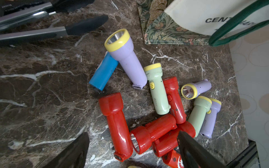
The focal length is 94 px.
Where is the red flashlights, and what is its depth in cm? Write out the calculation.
Pixel: (116, 120)
Opposite edges: (108, 95), (127, 158)
Size in the image = sqrt((127 - 108)**2 + (158 - 95)**2) = 66 px
Actual size ~ 11.8 cm
Depth = focal length * actual size / size in the image = 94 * 11.8 / 66 = 16.8 cm
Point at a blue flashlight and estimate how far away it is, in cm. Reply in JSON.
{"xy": [104, 73], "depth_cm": 18.0}
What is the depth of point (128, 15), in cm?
26.4
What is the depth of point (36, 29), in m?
0.173
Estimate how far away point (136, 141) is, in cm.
18.7
